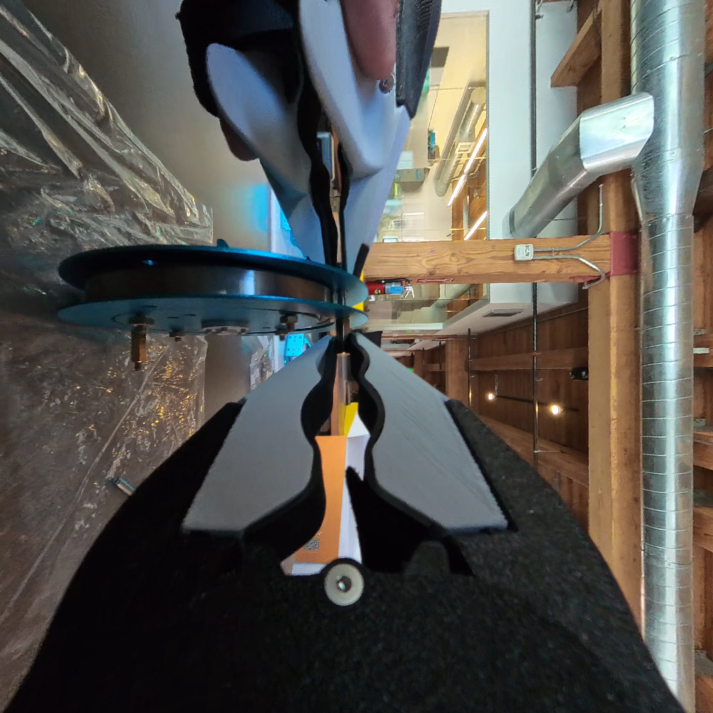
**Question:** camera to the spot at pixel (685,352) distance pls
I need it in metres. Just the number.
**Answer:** 2.201

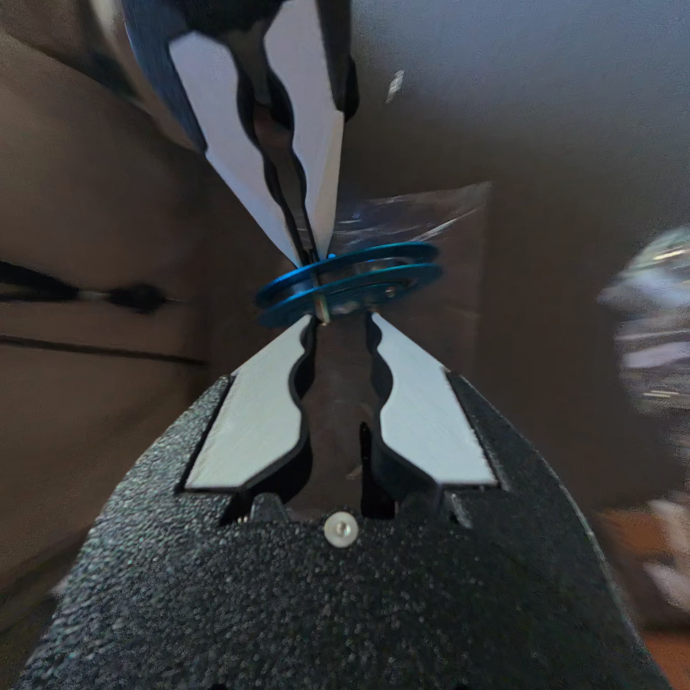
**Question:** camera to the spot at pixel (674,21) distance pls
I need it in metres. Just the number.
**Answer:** 0.181

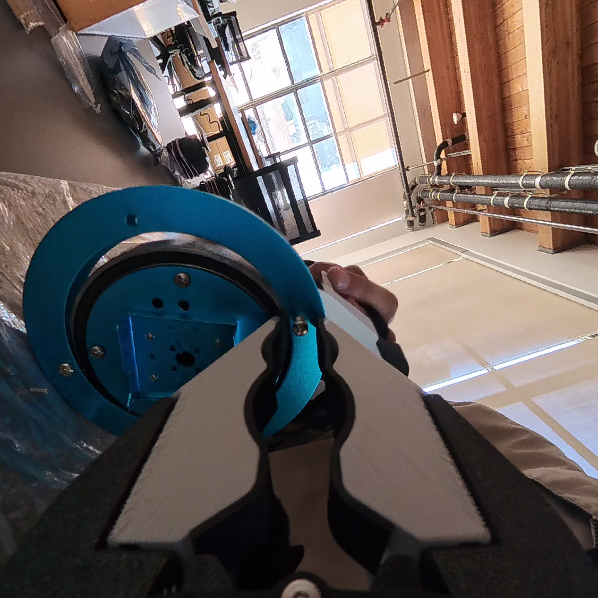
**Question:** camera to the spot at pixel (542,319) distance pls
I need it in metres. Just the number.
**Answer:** 2.931

